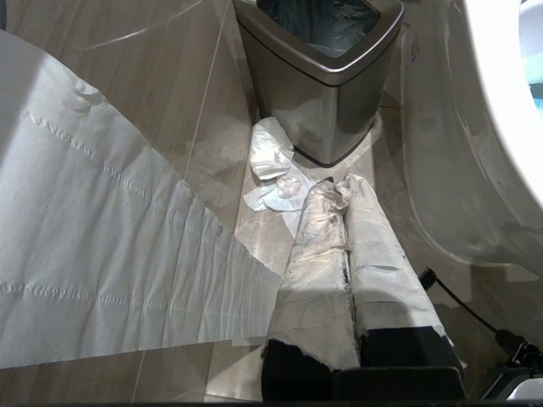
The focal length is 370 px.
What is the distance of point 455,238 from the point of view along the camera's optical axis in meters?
0.695

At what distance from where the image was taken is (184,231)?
268 millimetres

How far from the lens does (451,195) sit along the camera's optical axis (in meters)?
0.639

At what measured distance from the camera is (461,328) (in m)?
0.704

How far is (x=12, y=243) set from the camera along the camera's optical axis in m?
0.132

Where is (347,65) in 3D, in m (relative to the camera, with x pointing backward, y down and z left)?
(-0.515, -0.192, -0.107)

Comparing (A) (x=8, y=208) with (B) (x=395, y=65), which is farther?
(B) (x=395, y=65)

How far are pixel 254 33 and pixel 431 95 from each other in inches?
13.66

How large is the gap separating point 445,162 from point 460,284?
27.3 cm

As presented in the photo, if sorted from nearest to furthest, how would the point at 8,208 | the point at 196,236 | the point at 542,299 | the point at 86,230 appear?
1. the point at 8,208
2. the point at 86,230
3. the point at 196,236
4. the point at 542,299

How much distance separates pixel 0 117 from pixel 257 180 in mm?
653

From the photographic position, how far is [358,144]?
843mm

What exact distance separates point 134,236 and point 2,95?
9.1 cm

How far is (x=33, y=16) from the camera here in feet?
0.737

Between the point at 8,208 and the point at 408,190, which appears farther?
the point at 408,190

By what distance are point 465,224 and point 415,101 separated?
0.291 metres

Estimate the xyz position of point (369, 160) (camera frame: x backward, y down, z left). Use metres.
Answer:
(-0.834, -0.098, -0.225)

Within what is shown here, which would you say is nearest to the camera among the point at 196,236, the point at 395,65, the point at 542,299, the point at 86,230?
the point at 86,230

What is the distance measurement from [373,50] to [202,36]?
0.773 ft

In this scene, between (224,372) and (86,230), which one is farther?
(224,372)

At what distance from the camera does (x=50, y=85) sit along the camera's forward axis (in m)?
0.141

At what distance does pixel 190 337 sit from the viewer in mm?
294

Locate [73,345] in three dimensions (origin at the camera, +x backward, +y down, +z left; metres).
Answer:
(-0.163, 0.059, 0.082)
